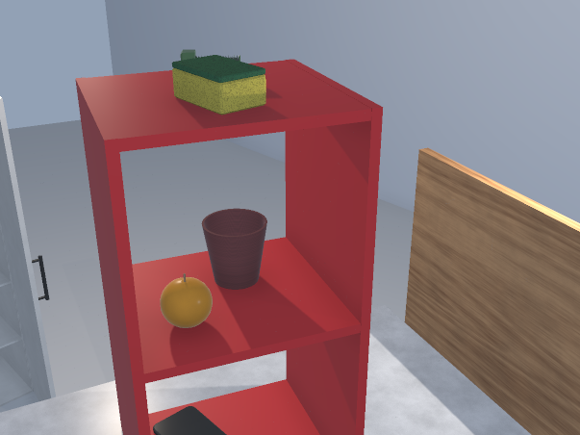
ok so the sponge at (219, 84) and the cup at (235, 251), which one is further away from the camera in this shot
The cup
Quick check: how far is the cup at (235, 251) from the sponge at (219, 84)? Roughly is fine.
Approx. 25 cm
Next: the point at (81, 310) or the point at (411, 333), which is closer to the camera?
The point at (411, 333)
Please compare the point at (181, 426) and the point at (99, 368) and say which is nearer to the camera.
The point at (181, 426)
